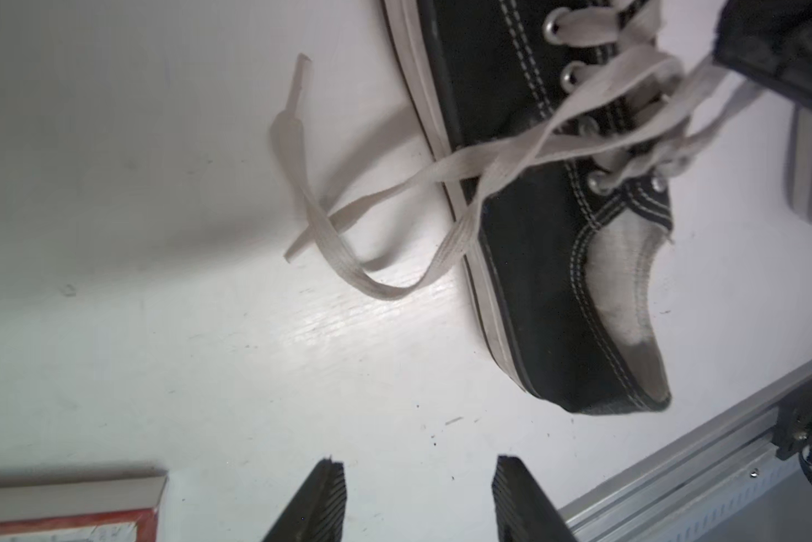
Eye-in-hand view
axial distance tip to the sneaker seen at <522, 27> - 7.2 cm.
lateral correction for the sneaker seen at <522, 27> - Right.
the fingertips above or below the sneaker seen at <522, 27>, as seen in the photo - Below.
